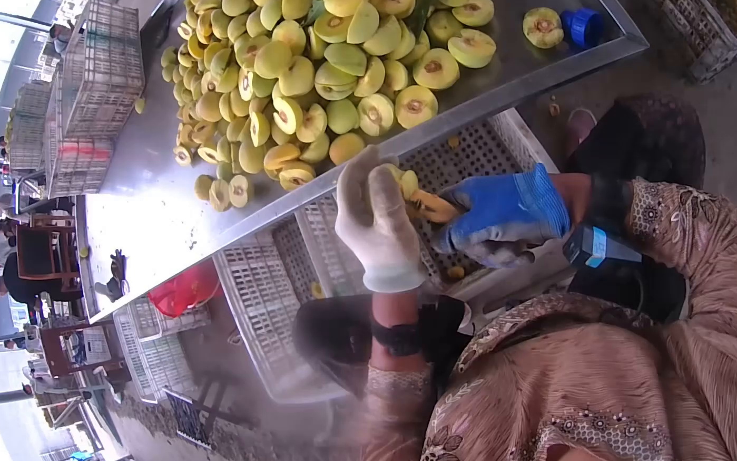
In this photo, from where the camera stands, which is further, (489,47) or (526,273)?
(526,273)

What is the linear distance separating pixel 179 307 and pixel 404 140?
95.8cm

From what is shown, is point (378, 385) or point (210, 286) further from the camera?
point (210, 286)

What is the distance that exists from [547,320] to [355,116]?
377mm

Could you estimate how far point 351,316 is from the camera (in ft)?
1.503

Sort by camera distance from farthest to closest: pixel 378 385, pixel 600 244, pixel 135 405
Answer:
pixel 135 405 > pixel 378 385 > pixel 600 244

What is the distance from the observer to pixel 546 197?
0.229 meters

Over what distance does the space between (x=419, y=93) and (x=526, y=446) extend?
41.8cm

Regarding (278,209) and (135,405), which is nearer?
(278,209)

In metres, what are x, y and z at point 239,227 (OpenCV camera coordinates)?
(-0.231, -0.003, 0.549)

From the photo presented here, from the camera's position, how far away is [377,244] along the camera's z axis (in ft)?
0.908

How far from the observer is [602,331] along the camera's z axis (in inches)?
8.63

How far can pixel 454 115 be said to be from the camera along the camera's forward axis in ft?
1.210

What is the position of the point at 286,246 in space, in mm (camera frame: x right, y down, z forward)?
(-267, 55, 1039)

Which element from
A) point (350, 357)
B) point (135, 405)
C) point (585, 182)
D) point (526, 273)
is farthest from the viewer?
point (135, 405)

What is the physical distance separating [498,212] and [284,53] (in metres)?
0.354

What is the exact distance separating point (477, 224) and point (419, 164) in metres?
0.607

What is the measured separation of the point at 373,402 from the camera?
0.332 metres

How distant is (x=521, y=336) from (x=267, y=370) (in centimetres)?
67.8

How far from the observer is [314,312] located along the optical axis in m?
0.472

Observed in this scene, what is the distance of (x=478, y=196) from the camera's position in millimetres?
261

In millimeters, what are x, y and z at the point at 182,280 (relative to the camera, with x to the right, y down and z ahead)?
(-580, 163, 884)

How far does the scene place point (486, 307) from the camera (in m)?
0.765
